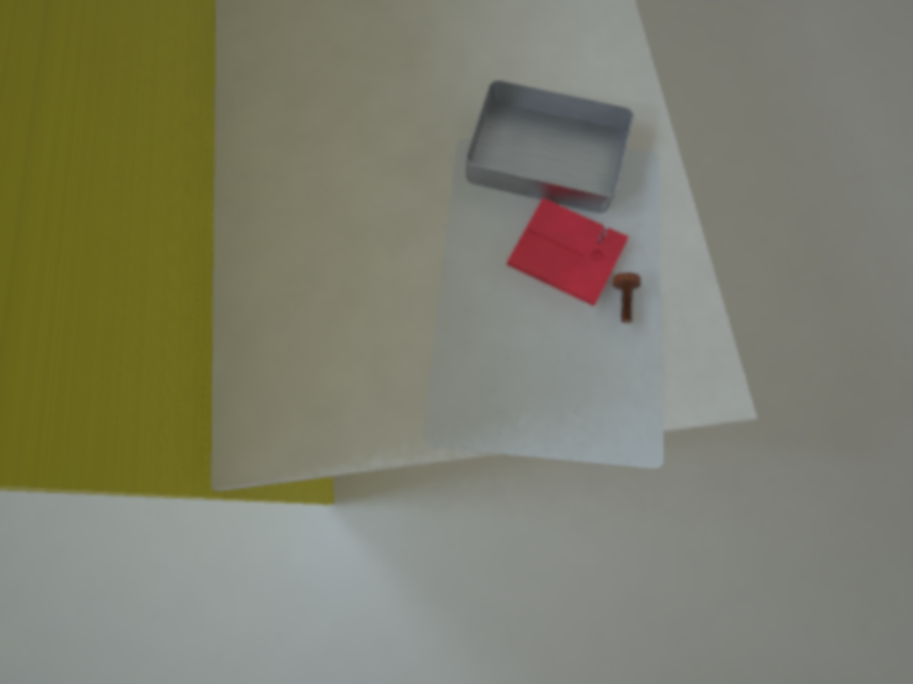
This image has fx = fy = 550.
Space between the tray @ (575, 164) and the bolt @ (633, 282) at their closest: 0.113 meters
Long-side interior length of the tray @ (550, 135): 0.223 meters
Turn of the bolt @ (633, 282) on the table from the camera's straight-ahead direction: 10°
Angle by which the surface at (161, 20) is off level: 90°
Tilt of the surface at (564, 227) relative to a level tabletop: 0°
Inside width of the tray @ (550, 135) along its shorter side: 0.157 meters
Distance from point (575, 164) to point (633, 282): 0.224 meters
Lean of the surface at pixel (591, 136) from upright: 90°
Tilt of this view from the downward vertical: 17°
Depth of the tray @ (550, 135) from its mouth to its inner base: 0.047 meters
